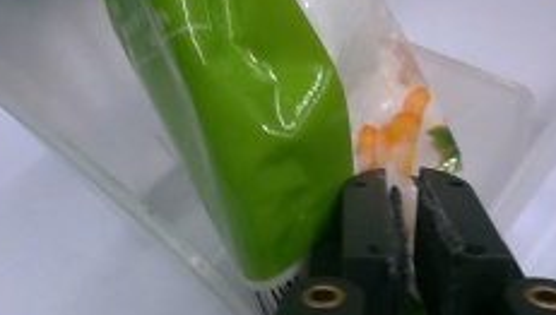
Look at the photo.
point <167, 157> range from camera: 9 inches
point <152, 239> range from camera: 8 inches
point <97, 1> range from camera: 7 inches
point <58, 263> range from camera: 8 inches
